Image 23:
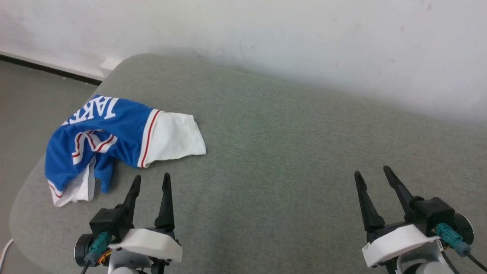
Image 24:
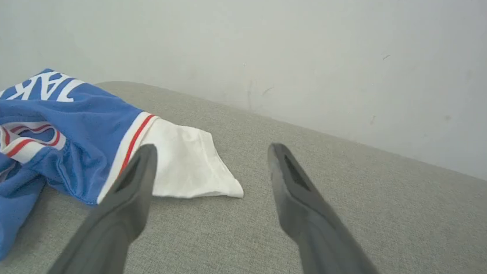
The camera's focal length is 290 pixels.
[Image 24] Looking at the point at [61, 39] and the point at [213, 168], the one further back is the point at [61, 39].
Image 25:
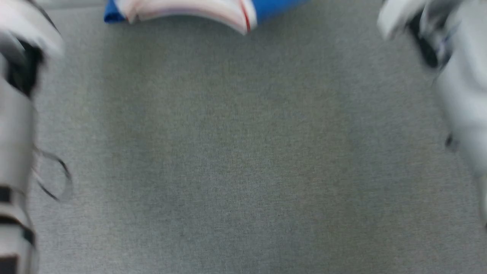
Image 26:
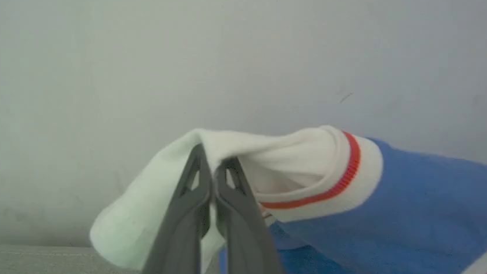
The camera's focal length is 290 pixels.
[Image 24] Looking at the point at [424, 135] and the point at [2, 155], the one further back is the point at [424, 135].
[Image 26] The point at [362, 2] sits 246 millimetres from the camera.
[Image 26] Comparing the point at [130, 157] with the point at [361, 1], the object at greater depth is the point at [130, 157].
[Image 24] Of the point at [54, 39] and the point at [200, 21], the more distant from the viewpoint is the point at [54, 39].
